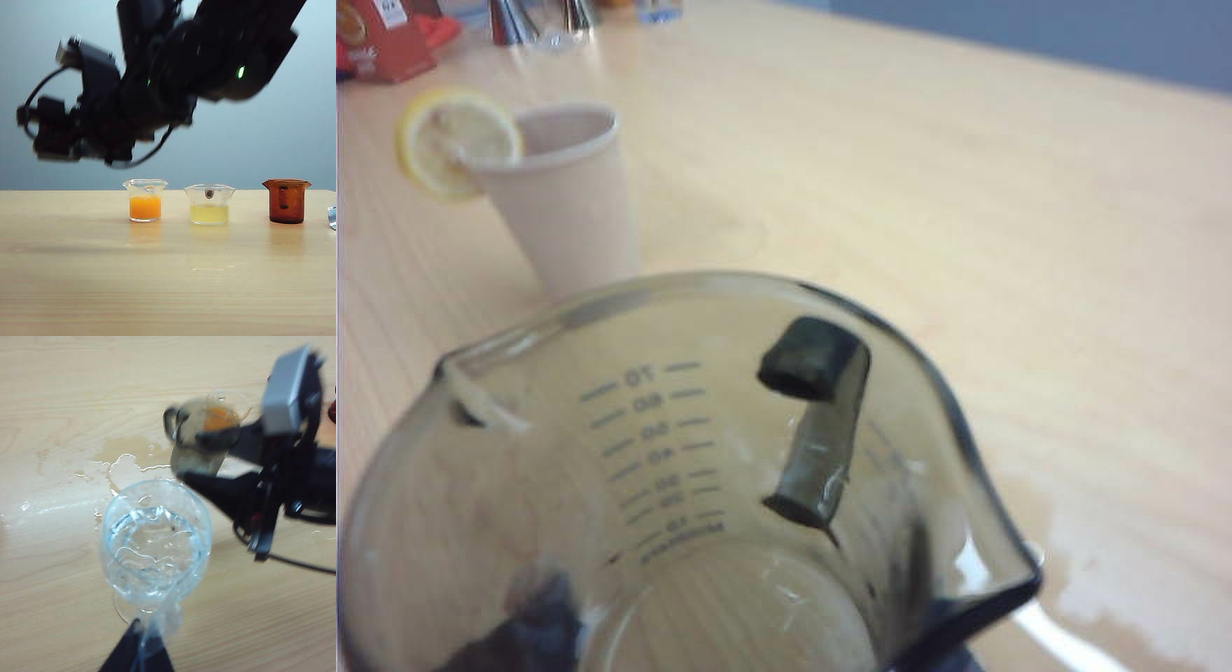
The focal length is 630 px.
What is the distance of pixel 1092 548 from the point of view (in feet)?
0.71

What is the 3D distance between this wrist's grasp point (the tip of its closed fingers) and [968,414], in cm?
19.5

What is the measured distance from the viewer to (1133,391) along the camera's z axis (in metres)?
0.27

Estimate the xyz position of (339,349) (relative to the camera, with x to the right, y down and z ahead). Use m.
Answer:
(-0.248, 0.008, 0.350)

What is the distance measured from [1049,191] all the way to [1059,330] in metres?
0.15

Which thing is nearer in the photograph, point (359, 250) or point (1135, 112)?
point (359, 250)

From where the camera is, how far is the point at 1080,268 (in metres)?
0.35

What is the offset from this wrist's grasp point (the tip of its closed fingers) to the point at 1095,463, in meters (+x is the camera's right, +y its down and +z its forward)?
(0.125, 0.013, 0.150)

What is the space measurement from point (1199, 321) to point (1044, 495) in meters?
0.14

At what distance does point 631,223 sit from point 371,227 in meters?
0.24

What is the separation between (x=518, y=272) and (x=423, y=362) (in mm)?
84

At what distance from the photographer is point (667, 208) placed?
447 mm

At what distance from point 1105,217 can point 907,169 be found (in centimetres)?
13.8

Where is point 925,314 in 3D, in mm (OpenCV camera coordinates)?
(69, -10, 329)

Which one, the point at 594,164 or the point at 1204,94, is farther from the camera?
the point at 1204,94

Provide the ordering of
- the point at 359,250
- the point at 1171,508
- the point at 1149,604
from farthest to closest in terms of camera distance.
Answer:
1. the point at 359,250
2. the point at 1171,508
3. the point at 1149,604

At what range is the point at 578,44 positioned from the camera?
812mm

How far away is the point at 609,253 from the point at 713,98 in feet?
1.07

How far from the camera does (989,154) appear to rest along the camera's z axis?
0.47 metres

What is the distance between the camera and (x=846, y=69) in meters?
0.65

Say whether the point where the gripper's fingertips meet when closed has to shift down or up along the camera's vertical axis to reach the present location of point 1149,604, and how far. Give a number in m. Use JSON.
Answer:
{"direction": "down", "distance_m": 0.048}

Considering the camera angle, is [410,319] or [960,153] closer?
[410,319]

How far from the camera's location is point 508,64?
30.18 inches

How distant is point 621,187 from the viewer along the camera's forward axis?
1.117ft

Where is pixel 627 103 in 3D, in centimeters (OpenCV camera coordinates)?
(-16.0, -22.6, 62.5)

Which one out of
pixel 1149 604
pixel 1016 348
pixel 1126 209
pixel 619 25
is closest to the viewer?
pixel 1149 604

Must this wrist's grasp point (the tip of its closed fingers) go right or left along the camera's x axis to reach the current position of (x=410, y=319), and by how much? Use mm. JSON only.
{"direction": "left", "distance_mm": 209}
